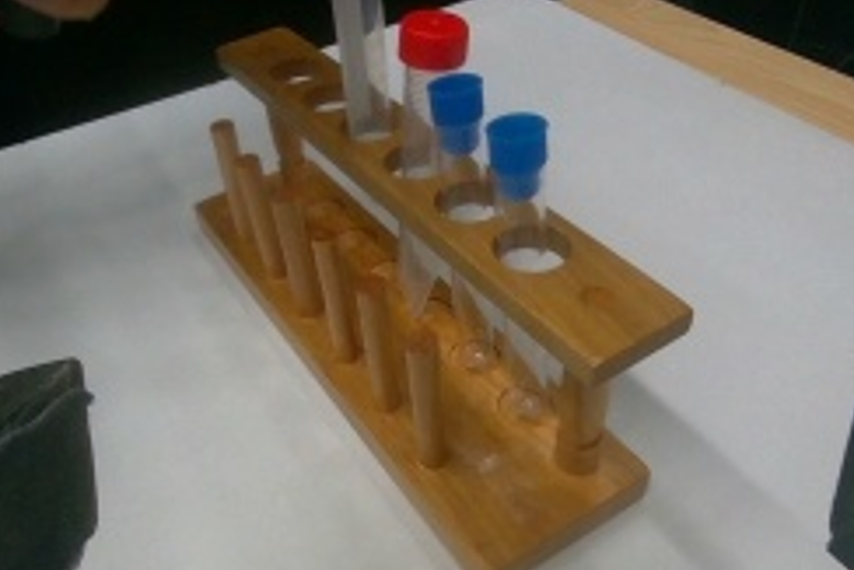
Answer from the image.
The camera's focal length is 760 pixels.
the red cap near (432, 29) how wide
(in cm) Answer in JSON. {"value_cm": 2}
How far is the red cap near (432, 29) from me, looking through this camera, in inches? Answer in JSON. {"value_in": 9}
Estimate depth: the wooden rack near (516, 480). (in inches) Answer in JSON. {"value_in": 10}
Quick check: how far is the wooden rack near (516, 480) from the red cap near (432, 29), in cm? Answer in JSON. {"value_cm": 14}
